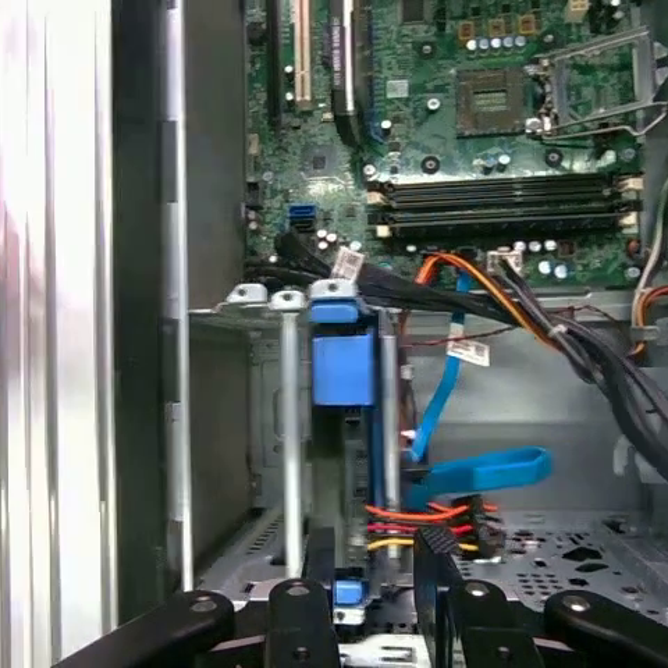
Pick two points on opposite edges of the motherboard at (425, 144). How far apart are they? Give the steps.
Real size: about 24.8 cm
Edge pixels: (248, 144), (642, 144)
Apparent size = 642 - 248 = 394 px
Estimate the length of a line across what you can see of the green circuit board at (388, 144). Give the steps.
Real size: about 24.6 cm
Edge pixels: (248, 144), (639, 144)
Apparent size = 639 - 248 = 391 px
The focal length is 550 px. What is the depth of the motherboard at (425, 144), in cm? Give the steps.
Distance from the camera = focal length * real size / apparent size = 550 * 24.8 / 394 = 34.6 cm
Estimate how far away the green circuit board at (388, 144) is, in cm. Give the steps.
Distance from the camera = focal length * real size / apparent size = 550 * 24.6 / 391 = 34.6 cm
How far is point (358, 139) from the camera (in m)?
0.32
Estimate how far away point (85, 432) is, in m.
0.40
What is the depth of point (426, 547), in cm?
14.2
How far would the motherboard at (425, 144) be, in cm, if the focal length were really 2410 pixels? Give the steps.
Distance from the camera = focal length * real size / apparent size = 2410 * 24.8 / 394 = 151.7 cm
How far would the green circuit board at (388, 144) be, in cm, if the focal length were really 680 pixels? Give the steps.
Distance from the camera = focal length * real size / apparent size = 680 * 24.6 / 391 = 42.8 cm
